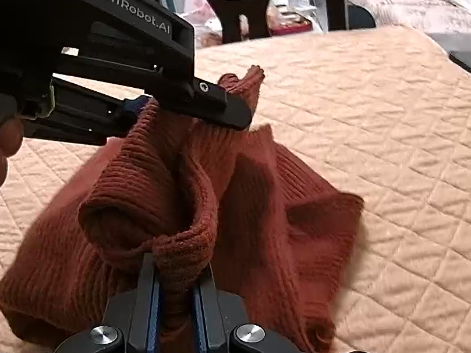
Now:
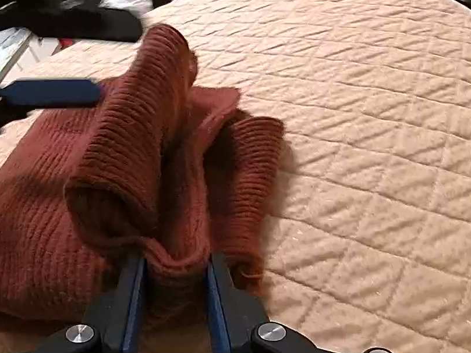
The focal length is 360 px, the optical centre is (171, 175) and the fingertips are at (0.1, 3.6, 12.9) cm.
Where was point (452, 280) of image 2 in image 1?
out of view
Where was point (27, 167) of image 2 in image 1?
[90, 183]
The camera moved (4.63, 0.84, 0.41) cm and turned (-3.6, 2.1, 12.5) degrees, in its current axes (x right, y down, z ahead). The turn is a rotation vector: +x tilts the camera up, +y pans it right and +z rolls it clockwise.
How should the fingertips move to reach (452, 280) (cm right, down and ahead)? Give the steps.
In image 1: out of view, so can't triangulate
Estimated depth ≈ 11.3 cm
Right of the camera ≈ 11.9 cm
Down from the camera ≈ 4.4 cm
Offset = (right, down, depth) − fingertips = (11.9, 4.4, 11.3) − (0.1, 3.6, 12.9) = (11.8, 0.8, -1.6) cm
Between the fingers? no
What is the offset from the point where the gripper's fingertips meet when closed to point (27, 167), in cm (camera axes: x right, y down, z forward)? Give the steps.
In image 1: (90, 183)
Lens distortion: too large to triangulate
Estimated depth ≈ 21.1 cm
Right of the camera ≈ -9.0 cm
Down from the camera ≈ -0.5 cm
Offset = (right, down, depth) − fingertips = (-9.0, -0.5, 21.1) − (0.1, 3.6, 12.9) = (-9.1, -4.1, 8.2) cm
Between the fingers? no
